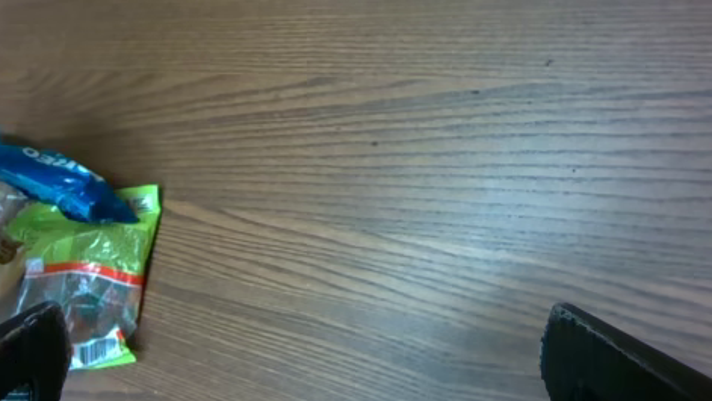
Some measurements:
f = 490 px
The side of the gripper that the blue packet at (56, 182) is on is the left.
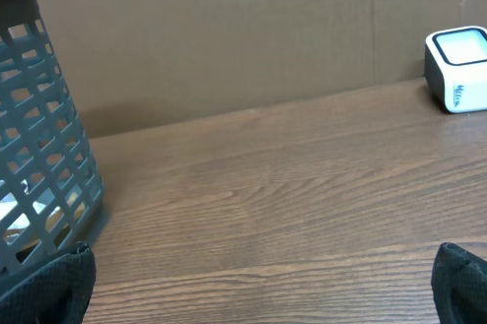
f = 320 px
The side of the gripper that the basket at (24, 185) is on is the left.
